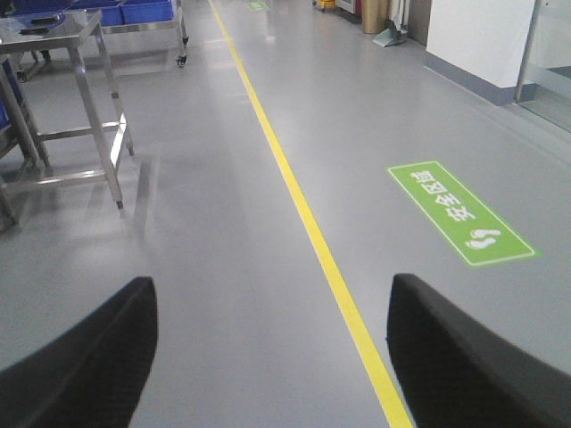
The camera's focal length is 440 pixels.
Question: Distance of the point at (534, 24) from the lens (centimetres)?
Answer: I'd estimate 255.2 cm.

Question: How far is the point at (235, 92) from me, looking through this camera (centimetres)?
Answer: Roughly 331.2 cm from the viewpoint.

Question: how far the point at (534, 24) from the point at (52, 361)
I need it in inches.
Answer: Close to 121.1 in.

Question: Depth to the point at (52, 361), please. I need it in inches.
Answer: Depth: 3.0 in.

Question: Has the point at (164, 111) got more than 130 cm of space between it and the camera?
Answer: yep

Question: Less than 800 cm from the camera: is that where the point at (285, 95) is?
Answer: yep

